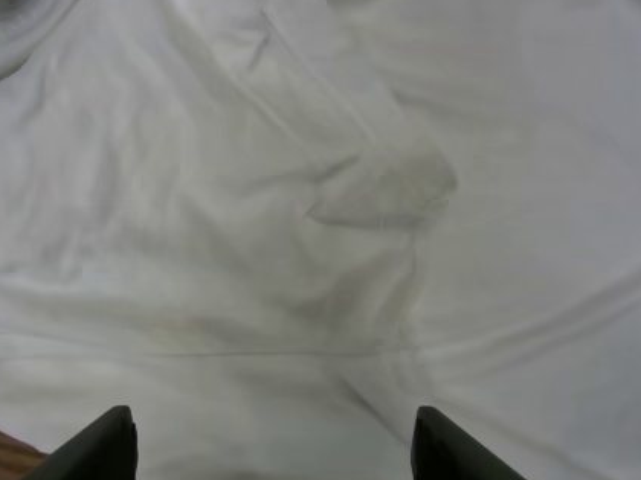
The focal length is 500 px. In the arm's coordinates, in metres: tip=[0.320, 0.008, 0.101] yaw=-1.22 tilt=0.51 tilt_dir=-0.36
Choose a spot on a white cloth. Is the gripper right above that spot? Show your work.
White cloth: pixel (75, 275)
Spot straight below the gripper: (178, 318)
Offset right in the picture ≈ -0.039 m
Offset up in the picture ≈ 0.019 m
Picture right, in the arm's axes = (cos(yaw), sin(yaw)) = (cos(-1.22), sin(-1.22)) = (0.344, -0.939)
Picture up, in the arm's axes = (-sin(yaw), cos(yaw)) = (0.939, 0.344)
Move = offset right × picture right + offset up × picture up = -0.039 × (0.344, -0.939) + 0.019 × (0.939, 0.344) = (0.004, 0.043) m
Target = tip + move = (0.320, 0.008) + (0.004, 0.043) = (0.324, 0.051) m
Distance to move = √(0.004² + 0.043²) = 0.043 m
Lined up (within 0.02 m)? 0.043 ≥ 0.02, so no
